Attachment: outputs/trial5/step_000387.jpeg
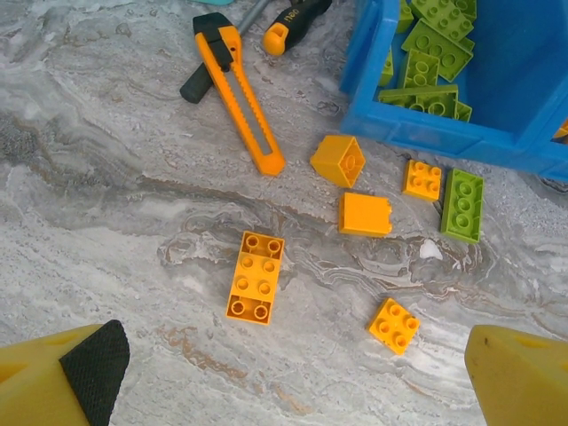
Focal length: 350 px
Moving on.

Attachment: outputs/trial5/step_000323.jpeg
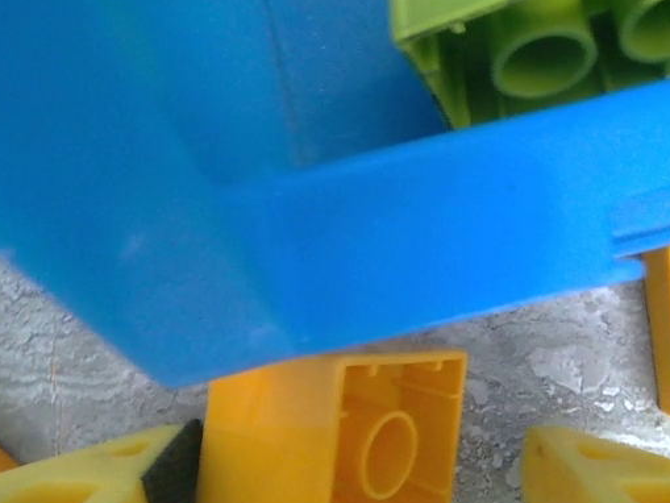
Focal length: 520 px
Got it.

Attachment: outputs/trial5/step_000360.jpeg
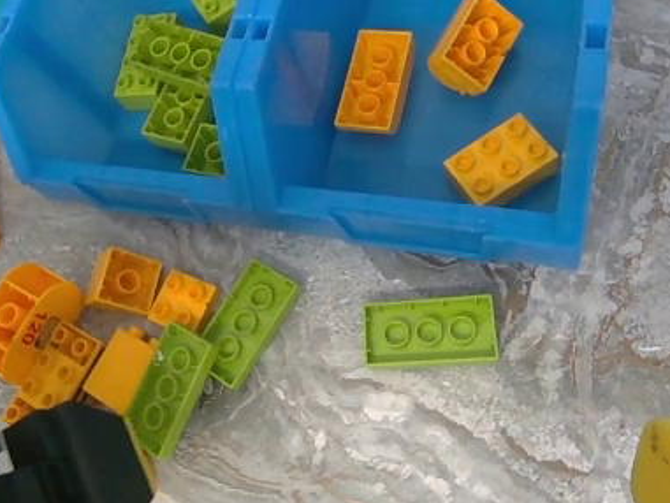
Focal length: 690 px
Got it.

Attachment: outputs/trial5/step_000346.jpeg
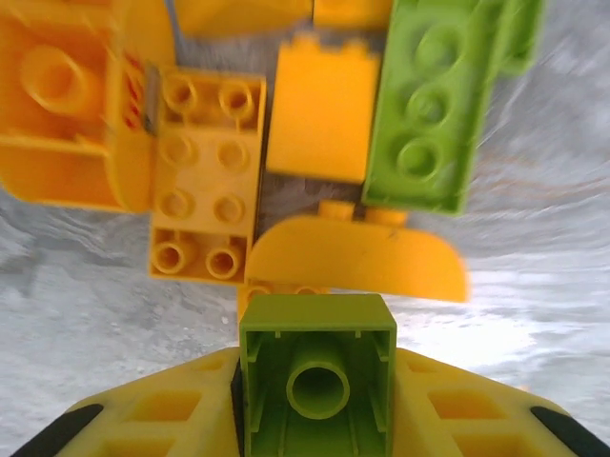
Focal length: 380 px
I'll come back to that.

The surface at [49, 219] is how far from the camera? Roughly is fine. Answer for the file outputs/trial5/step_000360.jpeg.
438 millimeters
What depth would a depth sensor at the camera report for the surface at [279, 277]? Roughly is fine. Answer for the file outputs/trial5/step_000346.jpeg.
104 millimeters
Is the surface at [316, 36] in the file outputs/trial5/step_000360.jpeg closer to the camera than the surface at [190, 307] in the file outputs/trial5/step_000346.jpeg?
Nope
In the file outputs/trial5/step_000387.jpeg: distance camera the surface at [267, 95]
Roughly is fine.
323 millimeters
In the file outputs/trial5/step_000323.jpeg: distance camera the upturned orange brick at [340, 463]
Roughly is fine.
73 millimeters
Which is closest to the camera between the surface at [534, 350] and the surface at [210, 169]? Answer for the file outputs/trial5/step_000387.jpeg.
The surface at [534, 350]
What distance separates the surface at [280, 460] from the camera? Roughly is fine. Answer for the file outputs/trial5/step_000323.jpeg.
71 millimeters
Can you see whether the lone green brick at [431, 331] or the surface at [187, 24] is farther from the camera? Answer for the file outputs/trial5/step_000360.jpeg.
The surface at [187, 24]
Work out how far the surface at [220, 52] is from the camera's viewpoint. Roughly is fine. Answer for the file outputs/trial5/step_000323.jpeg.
97 millimeters
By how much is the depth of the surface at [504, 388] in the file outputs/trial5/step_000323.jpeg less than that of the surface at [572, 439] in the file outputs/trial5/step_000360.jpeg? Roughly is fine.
230 millimeters
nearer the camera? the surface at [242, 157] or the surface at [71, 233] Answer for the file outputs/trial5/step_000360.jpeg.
The surface at [242, 157]
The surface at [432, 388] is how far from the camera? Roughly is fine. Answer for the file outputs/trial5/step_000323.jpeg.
85 millimeters
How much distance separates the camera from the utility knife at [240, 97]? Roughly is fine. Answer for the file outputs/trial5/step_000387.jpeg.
301 millimeters
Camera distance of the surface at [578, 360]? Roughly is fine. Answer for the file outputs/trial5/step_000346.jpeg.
141 millimeters
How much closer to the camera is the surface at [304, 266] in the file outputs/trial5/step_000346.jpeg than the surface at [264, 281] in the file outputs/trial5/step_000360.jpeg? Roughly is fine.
272 millimeters
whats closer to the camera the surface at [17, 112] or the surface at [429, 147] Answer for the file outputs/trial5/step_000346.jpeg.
The surface at [17, 112]
